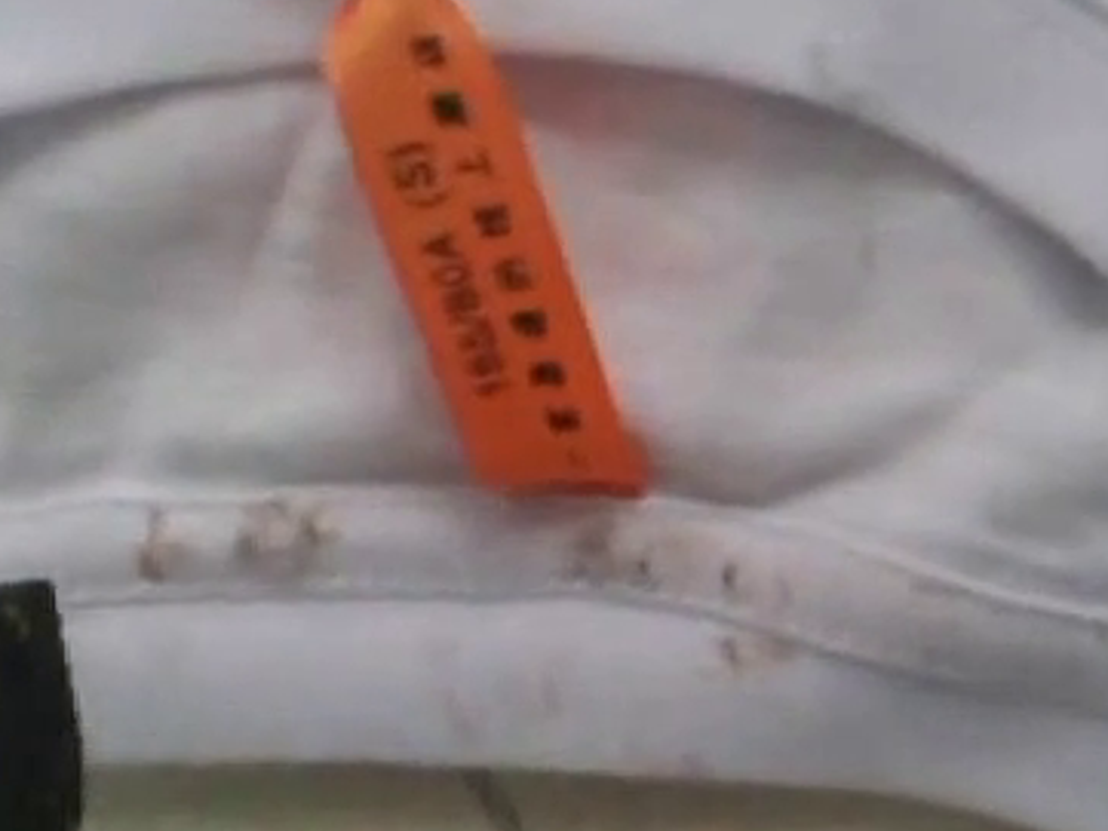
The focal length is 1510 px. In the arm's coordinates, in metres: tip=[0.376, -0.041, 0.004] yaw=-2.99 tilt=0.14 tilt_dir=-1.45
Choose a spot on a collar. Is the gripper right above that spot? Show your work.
Collar: pixel (679, 624)
Going straight down, the gripper lands at: (658, 539)
Offset right in the image ~ 0.003 m
Offset up in the image ~ -0.009 m
Image right, in the arm's axes = (cos(yaw), sin(yaw)) = (cos(-2.99), sin(-2.99)) = (-0.989, -0.151)
Image up, in the arm's axes = (-sin(yaw), cos(yaw)) = (0.151, -0.989)
Move = offset right * image right + offset up * image up = 0.003 * (-0.989, -0.151) + (-0.009) * (0.151, -0.989) = (-0.004, 0.008) m
New position = tip + move = (0.376, -0.041) + (-0.004, 0.008) = (0.372, -0.033) m
Distance to move = sqrt((-0.004)**2 + 0.008**2) = 0.009 m
Lined up (within 0.02 m)? 0.009 < 0.02, so yes
